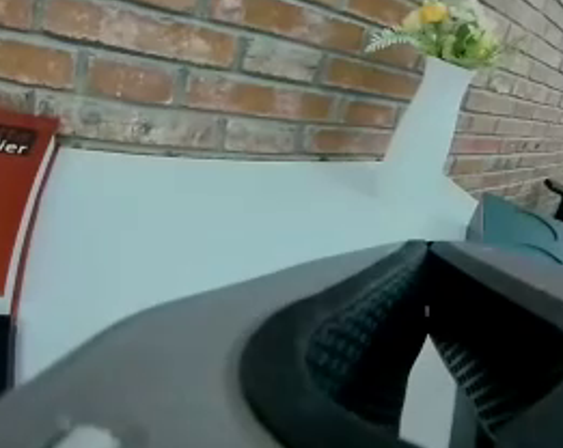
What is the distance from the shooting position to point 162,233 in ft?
1.21

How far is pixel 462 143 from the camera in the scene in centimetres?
68.8

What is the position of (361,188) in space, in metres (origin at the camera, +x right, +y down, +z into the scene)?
(0.126, -0.054, 0.531)

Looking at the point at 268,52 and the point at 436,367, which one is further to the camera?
the point at 268,52

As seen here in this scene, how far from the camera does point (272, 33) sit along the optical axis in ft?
1.30

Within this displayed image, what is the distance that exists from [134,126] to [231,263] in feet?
0.74

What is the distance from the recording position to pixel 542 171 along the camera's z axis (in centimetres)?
100.6

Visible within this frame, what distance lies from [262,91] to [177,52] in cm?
12.5

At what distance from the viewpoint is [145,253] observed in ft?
1.13

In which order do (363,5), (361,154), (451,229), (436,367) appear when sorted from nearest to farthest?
(436,367), (363,5), (451,229), (361,154)

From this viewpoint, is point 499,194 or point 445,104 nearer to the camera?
point 445,104

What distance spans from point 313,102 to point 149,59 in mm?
239

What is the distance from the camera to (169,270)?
336 mm

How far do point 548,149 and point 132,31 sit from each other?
1.30m

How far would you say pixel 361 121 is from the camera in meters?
0.54

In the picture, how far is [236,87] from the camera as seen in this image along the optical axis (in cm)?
43.7

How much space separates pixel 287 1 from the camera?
0.37m

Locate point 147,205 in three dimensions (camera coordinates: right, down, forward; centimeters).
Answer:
(-14.9, -1.4, 39.4)

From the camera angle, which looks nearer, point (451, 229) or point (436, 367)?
point (436, 367)

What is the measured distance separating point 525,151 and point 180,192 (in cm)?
100.5

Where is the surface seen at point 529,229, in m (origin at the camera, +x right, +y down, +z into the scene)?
(0.323, 0.033, 0.372)

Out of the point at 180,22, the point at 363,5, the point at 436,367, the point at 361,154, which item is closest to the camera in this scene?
the point at 436,367

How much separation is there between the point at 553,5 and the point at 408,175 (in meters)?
0.65
